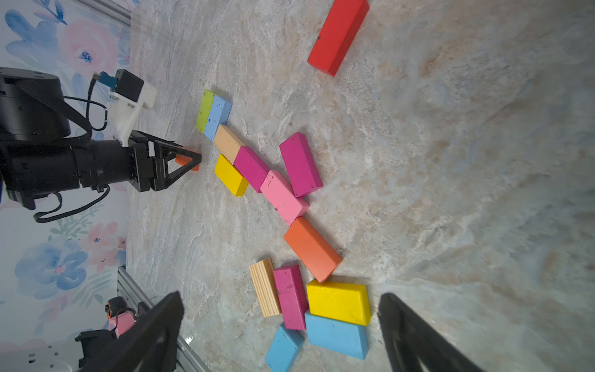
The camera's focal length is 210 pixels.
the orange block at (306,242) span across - 3 centimetres.
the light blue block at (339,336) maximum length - 6 centimetres.
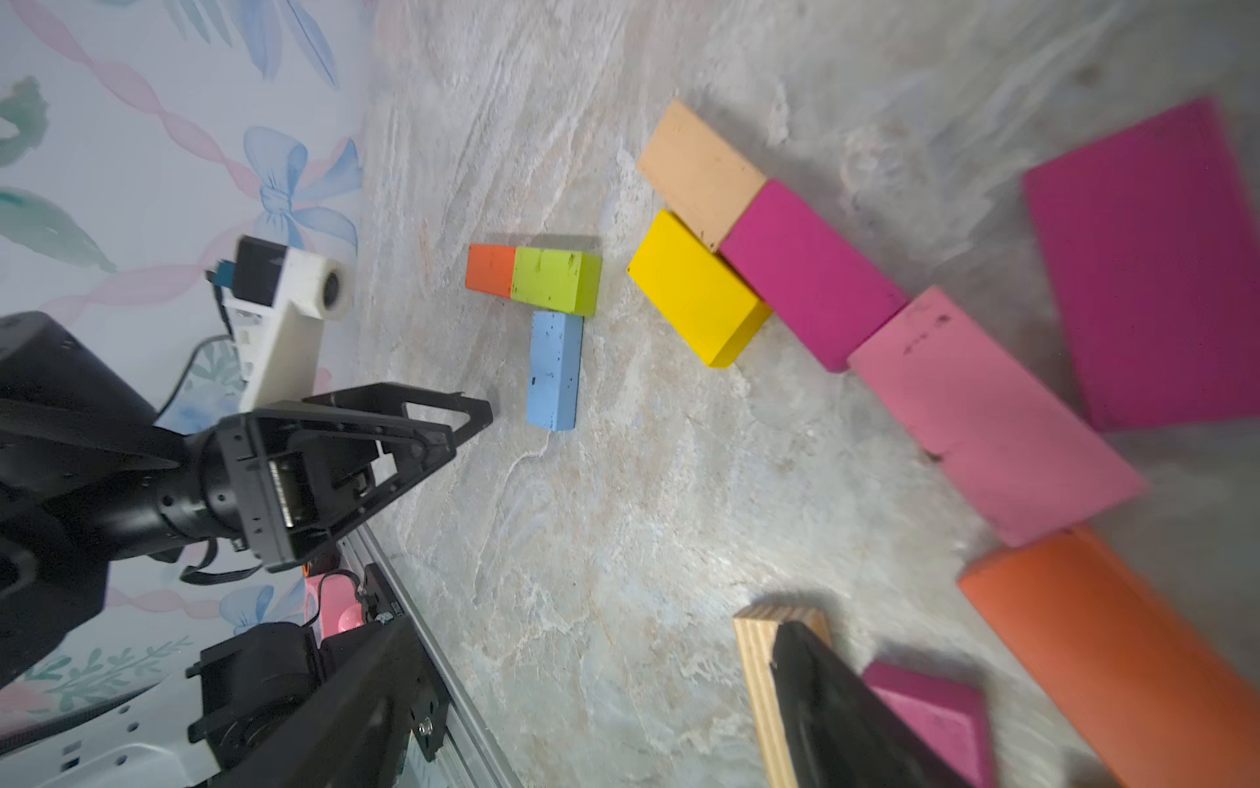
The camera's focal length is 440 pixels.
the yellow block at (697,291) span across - 3 centimetres.
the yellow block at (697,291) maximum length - 6 centimetres.
